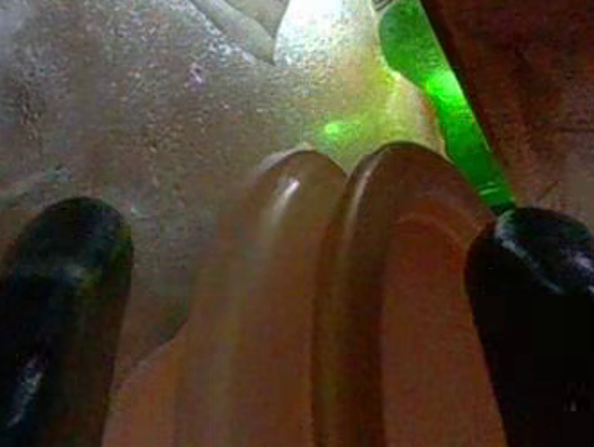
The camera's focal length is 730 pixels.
The camera is separated from pixel column 322, row 404 by 10 cm.
Along the camera's viewing axis, pixel column 252, row 338 is 10 cm out.
In camera coordinates, pixel column 61, row 345 has a depth of 7 cm.
The straight-line distance between pixel column 322, row 404 and pixel column 61, row 345 is 4 cm.
The depth of pixel column 302, row 399 is 10 cm.
Measured in 3D, the distance from pixel column 24, row 243 to pixel column 273, row 381 is 4 cm.
In this image, the depth of pixel column 539, row 442 is roughly 8 cm.
Pixel column 24, row 243 lies at roughly 8 cm from the camera.
